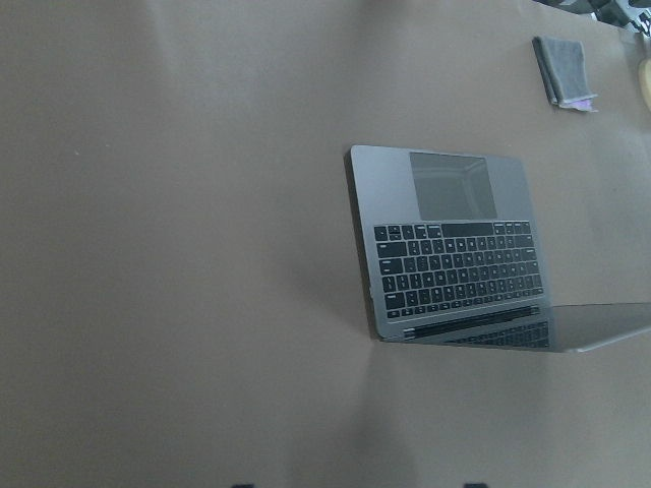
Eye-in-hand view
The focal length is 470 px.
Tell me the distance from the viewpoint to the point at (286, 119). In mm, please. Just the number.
457
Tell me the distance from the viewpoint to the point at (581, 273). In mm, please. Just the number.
684
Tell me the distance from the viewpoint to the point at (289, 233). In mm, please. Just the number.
449
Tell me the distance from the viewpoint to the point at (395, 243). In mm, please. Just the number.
496
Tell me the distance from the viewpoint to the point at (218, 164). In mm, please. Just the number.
408
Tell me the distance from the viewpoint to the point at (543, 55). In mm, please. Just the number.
759
